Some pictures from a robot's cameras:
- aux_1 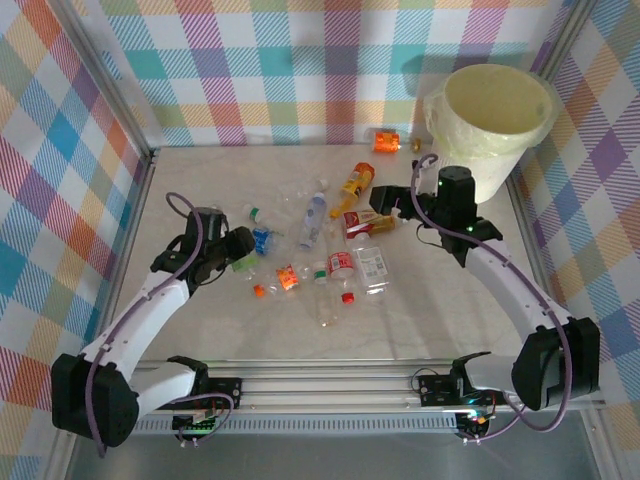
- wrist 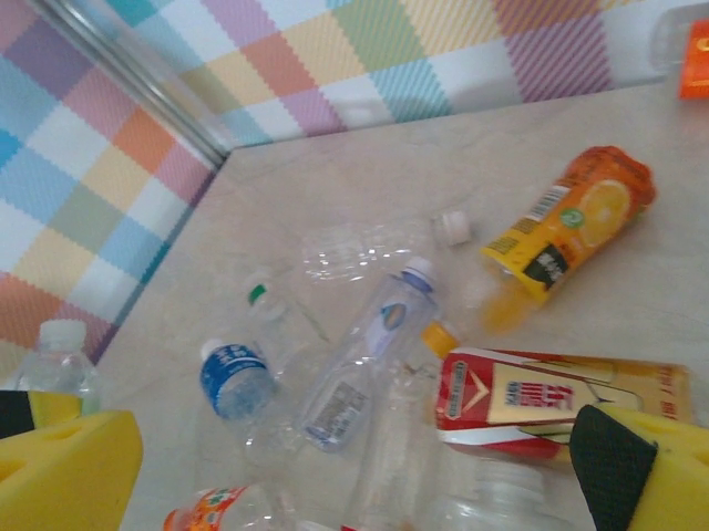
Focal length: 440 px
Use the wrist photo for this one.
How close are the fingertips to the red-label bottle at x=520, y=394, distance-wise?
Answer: Approx. 198 mm
